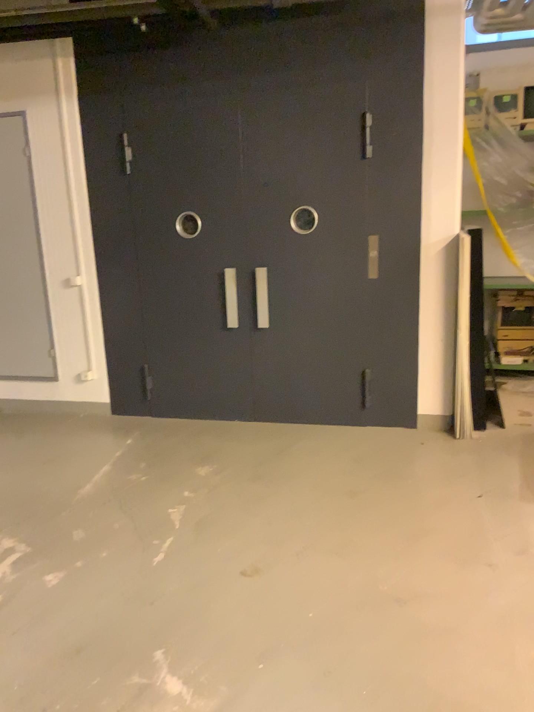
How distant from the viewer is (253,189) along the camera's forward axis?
4285mm

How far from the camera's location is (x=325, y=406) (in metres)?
4.53

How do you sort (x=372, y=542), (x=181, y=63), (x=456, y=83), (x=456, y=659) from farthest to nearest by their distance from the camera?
1. (x=181, y=63)
2. (x=456, y=83)
3. (x=372, y=542)
4. (x=456, y=659)

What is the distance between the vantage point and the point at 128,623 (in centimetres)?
235

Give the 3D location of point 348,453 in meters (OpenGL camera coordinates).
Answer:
(0.55, -0.71, -4.00)

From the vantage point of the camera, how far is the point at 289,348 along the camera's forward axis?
4484 millimetres

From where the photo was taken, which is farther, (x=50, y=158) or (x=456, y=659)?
(x=50, y=158)

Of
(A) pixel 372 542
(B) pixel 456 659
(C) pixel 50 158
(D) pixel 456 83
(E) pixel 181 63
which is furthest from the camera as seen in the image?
(C) pixel 50 158

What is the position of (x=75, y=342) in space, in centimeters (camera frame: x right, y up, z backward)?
(-159, 5, -494)

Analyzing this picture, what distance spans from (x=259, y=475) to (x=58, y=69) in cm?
334

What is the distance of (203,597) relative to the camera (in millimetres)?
2492

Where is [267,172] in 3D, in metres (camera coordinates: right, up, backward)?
(0.01, 1.26, -4.23)

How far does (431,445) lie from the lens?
13.4 feet

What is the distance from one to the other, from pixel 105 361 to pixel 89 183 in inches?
55.3

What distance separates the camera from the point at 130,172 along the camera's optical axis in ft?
14.7

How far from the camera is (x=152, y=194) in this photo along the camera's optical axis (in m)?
4.49

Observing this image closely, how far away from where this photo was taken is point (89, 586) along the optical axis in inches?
102

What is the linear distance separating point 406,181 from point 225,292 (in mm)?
1515

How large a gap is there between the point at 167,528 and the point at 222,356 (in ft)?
5.84

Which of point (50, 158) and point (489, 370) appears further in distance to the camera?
point (50, 158)

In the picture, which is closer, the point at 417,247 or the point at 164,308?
the point at 417,247

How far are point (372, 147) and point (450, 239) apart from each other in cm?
82

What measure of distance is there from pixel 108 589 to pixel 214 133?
312cm
